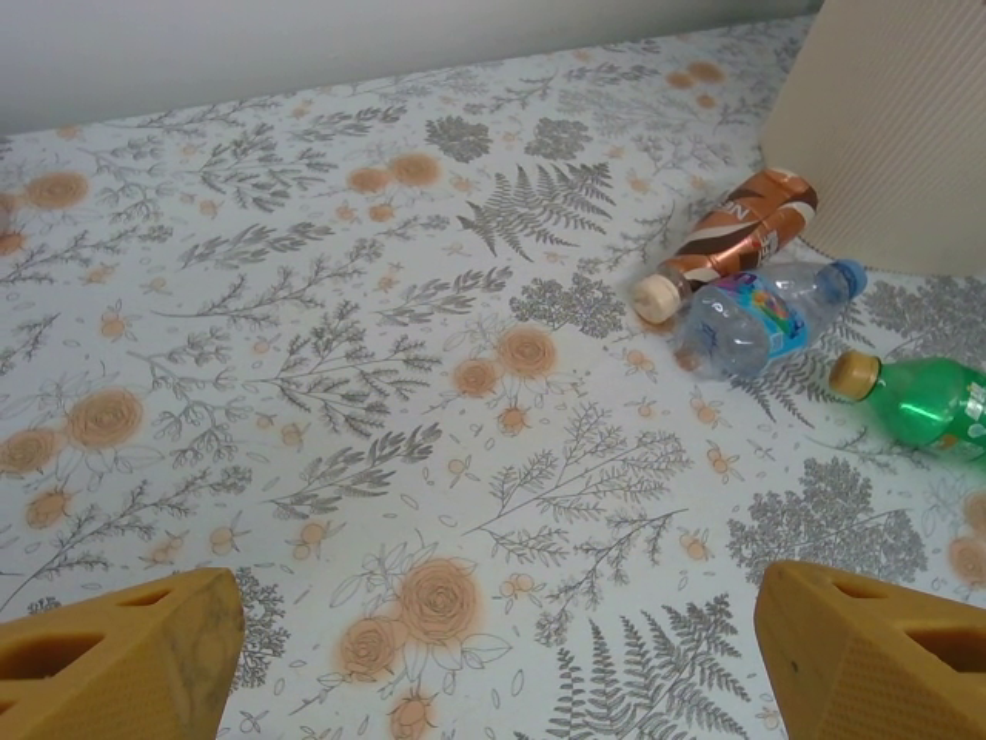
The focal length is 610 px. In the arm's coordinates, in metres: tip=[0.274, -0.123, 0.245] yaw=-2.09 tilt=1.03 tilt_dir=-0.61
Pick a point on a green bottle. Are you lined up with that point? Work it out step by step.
Green bottle: pixel (929, 401)
Spot straight below the gripper: (435, 710)
Gap right in the image ≈ 0.304 m
Gap up in the image ≈ 0.166 m
Image right, in the arm's axes = (cos(yaw), sin(yaw)) = (cos(-2.09), sin(-2.09)) = (-0.496, -0.868)
Image up, in the arm's axes = (-sin(yaw), cos(yaw)) = (0.868, -0.496)
Move = gap right × image right + gap up × image up = 0.304 × (-0.496, -0.868) + 0.166 × (0.868, -0.496) = (-0.007, -0.346) m
Target = tip + move = (0.274, -0.123) + (-0.007, -0.346) = (0.267, -0.469) m
Distance to move = √((-0.007)² + (-0.346)²) = 0.346 m
Lined up (within 0.02 m)? 0.346 ≥ 0.02, so no
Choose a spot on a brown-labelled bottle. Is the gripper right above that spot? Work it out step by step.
Brown-labelled bottle: pixel (772, 207)
Spot straight below the gripper: (435, 710)
Gap right in the image ≈ 0.234 m
Gap up in the image ≈ 0.319 m
Image right, in the arm's axes = (cos(yaw), sin(yaw)) = (cos(-2.09), sin(-2.09)) = (-0.496, -0.868)
Image up, in the arm's axes = (-sin(yaw), cos(yaw)) = (0.868, -0.496)
Move = gap right × image right + gap up × image up = 0.234 × (-0.496, -0.868) + 0.319 × (0.868, -0.496) = (0.161, -0.361) m
Target = tip + move = (0.274, -0.123) + (0.161, -0.361) = (0.435, -0.484) m
Distance to move = √(0.161² + (-0.361)²) = 0.395 m
Lined up (within 0.02 m)? 0.395 ≥ 0.02, so no
